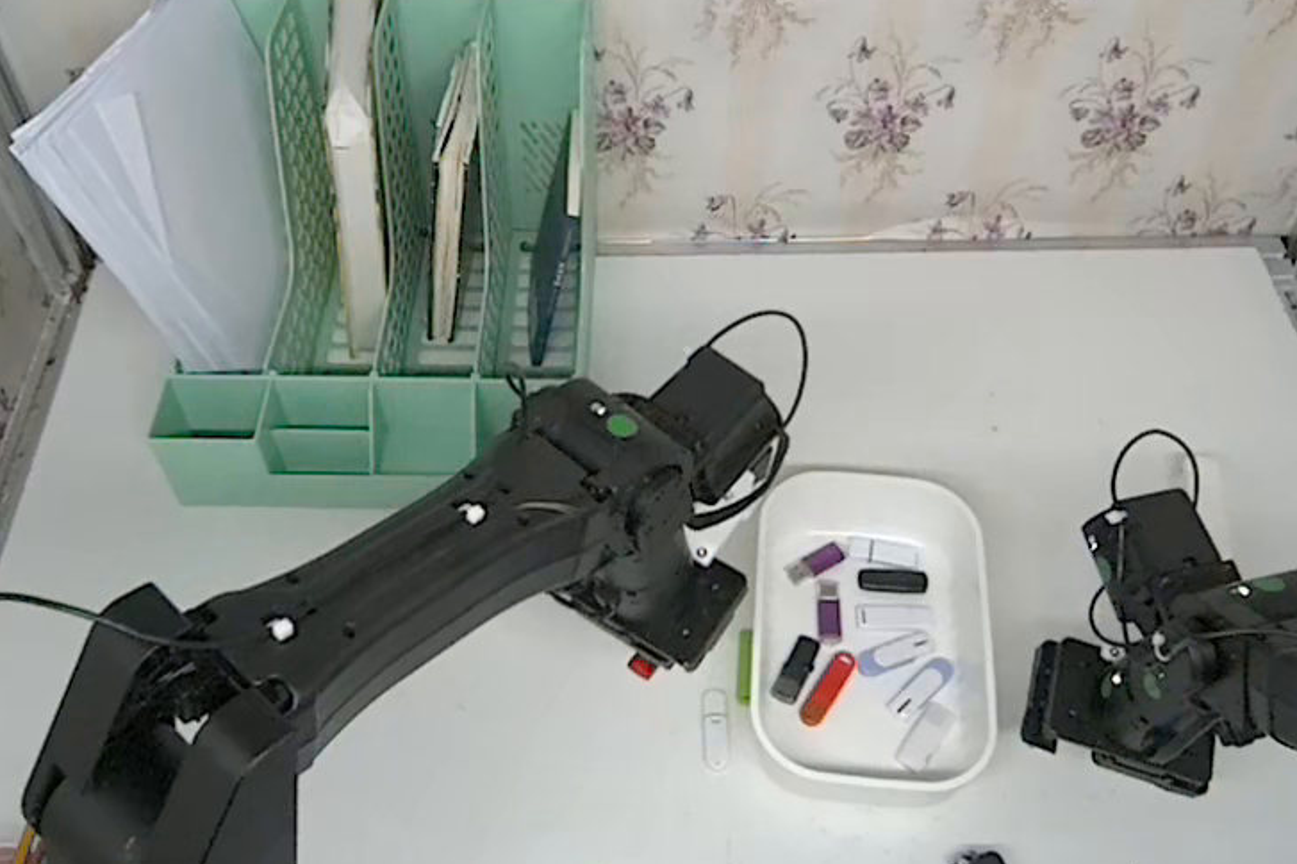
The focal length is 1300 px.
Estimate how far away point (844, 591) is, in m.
0.999
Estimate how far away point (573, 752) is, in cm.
91.7
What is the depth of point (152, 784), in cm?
49.6
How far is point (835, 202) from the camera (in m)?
1.244
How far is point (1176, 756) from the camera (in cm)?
79.8
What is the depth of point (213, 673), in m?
0.481
